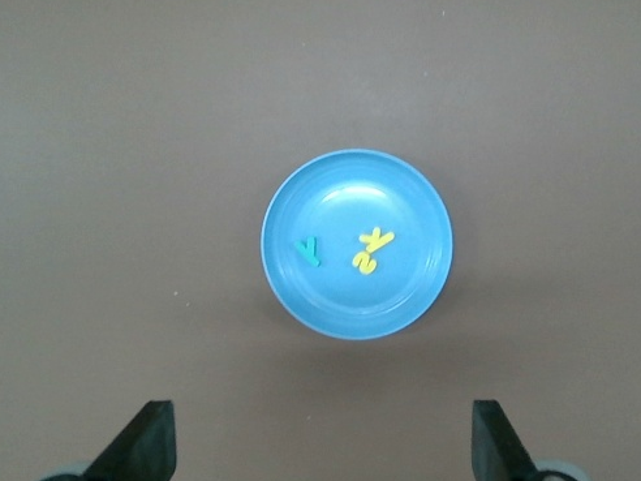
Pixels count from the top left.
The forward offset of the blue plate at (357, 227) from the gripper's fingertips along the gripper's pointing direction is 378 millimeters.
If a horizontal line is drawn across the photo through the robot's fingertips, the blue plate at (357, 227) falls above it.
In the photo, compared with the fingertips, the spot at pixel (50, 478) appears lower.
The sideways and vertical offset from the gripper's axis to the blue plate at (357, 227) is 10 millimeters right and 22 millimeters up.
